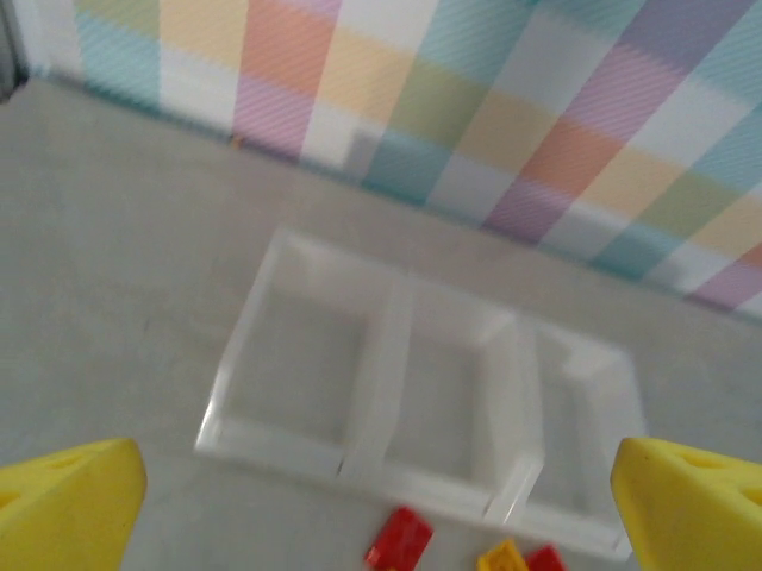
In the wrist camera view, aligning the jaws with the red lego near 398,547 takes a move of 18 millimeters to the right and 254 millimeters down.
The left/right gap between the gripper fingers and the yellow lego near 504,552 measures 103 millimeters to the right.
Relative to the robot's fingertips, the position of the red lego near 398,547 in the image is lower.
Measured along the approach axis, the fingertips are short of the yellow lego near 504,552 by 171 millimeters.
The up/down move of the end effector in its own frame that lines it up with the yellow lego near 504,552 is 280 millimeters down.
